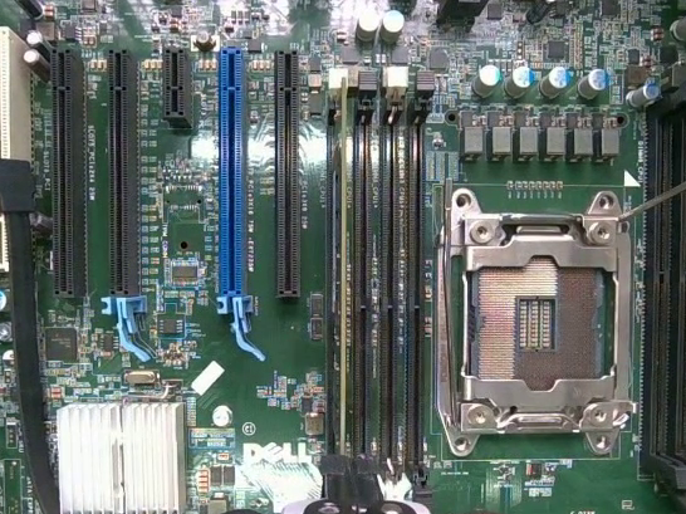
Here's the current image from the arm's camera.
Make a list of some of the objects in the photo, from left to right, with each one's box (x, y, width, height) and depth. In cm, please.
- cylindrical capacitor: [23, 49, 27, 33], 17.4 cm
- black RAM slot: [50, 49, 37, 249], 18.1 cm
- black RAM slot: [107, 50, 34, 245], 17.8 cm
- blue expansion slot: [217, 48, 48, 313], 17.6 cm
- black RAM slot: [274, 52, 28, 246], 18.7 cm
- cylindrical capacitor: [356, 9, 25, 35], 18.1 cm
- cylindrical capacitor: [379, 10, 26, 34], 18.1 cm
- cylindrical capacitor: [472, 64, 31, 34], 18.2 cm
- cylindrical capacitor: [504, 65, 30, 33], 18.2 cm
- cylindrical capacitor: [539, 67, 31, 31], 18.2 cm
- cylindrical capacitor: [577, 68, 32, 31], 18.3 cm
- cylindrical capacitor: [626, 82, 35, 27], 18.6 cm

